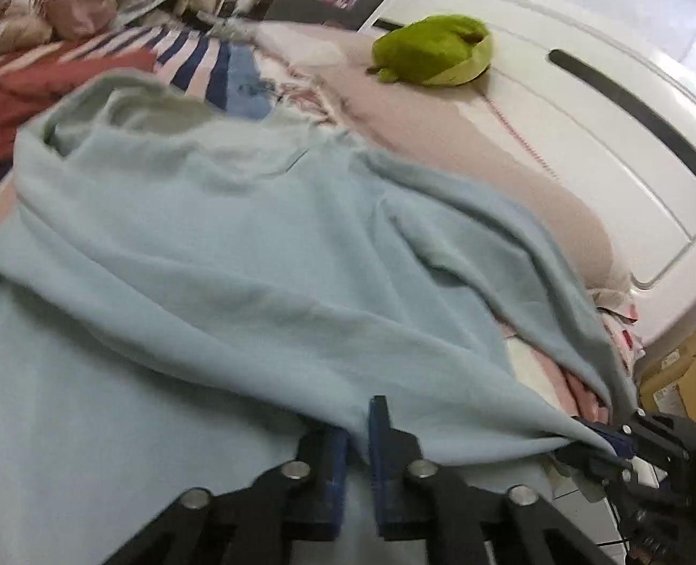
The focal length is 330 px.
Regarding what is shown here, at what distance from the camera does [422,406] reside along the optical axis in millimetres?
128

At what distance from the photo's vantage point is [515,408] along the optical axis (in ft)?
0.421

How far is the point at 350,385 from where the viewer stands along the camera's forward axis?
127 mm

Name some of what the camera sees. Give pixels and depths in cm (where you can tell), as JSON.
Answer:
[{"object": "cardboard box", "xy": [680, 371]}, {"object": "green plush toy", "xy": [434, 50], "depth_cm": 51.3}, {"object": "light blue sweatshirt", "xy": [210, 259]}]

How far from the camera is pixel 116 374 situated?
103mm

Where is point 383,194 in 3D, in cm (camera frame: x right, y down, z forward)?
(3.0, -7.8, 27.8)

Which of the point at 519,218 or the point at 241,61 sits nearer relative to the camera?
the point at 519,218

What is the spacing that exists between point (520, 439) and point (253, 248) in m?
0.179

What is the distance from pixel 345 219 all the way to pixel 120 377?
0.180 m

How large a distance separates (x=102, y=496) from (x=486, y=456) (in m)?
0.156

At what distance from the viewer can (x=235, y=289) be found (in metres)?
0.135

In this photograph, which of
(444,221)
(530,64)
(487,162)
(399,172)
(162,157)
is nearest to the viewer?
(162,157)

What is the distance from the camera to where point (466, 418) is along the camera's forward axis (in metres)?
0.128

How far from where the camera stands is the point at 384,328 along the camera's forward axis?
14.1cm

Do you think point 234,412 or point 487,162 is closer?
point 234,412

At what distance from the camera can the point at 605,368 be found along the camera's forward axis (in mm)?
247

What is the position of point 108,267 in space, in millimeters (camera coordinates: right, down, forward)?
(-113, -11, 124)

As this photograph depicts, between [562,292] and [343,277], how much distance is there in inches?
7.99
